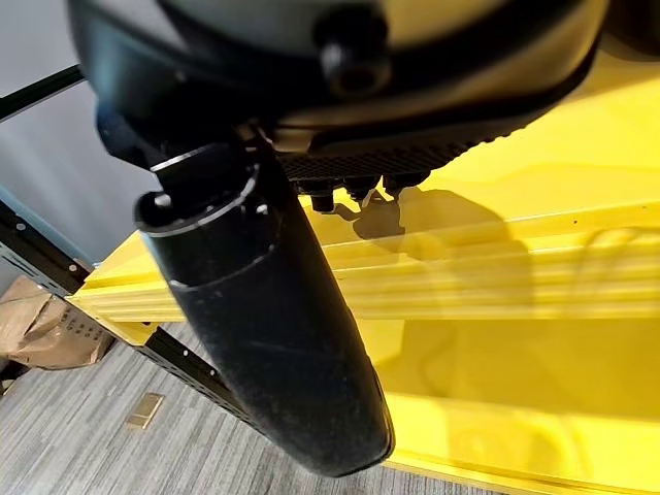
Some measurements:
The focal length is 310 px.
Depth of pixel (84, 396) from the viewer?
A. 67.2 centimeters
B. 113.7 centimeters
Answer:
B. 113.7 centimeters
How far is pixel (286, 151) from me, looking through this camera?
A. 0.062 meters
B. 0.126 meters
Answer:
A. 0.062 meters
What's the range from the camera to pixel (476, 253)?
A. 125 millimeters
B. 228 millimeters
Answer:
A. 125 millimeters
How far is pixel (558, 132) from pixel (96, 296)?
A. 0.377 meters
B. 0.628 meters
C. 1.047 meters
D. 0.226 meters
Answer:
A. 0.377 meters
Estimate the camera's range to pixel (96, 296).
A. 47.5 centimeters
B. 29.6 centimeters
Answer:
B. 29.6 centimeters
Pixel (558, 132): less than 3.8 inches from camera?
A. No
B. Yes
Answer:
A. No
